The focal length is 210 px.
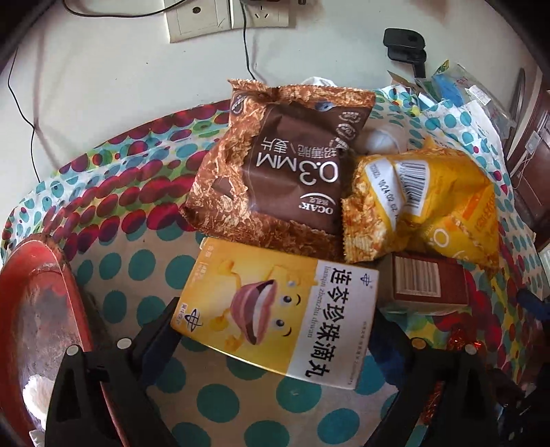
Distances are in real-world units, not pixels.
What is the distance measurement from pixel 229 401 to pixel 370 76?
0.516 meters

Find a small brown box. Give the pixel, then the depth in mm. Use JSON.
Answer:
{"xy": [430, 285], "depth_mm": 91}

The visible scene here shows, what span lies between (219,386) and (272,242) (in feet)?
0.307

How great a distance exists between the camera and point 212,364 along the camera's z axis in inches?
3.96

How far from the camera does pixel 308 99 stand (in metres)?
0.121

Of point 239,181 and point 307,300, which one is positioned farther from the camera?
point 239,181

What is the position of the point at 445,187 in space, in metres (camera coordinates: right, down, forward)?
(0.089, -0.026, 0.078)

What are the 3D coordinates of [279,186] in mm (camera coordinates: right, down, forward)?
(4, -28, 115)

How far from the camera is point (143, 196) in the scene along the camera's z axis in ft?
0.555

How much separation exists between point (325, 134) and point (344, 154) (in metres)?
0.017

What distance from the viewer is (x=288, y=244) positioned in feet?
0.426

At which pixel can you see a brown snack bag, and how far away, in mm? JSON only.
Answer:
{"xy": [275, 165], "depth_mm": 112}

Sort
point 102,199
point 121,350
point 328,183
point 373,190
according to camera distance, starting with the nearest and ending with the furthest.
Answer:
1. point 121,350
2. point 373,190
3. point 328,183
4. point 102,199

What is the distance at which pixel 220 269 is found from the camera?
0.097 meters

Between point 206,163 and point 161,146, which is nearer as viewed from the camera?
point 206,163

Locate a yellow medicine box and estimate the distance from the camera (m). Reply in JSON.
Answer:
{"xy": [275, 309], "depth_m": 0.083}

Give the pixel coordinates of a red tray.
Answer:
(34, 309)

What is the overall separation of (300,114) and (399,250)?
94mm

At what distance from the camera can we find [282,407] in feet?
0.287

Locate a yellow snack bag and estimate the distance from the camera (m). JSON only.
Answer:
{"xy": [423, 202], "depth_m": 0.088}

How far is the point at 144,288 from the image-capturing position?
0.124m

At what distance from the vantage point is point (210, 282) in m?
0.094
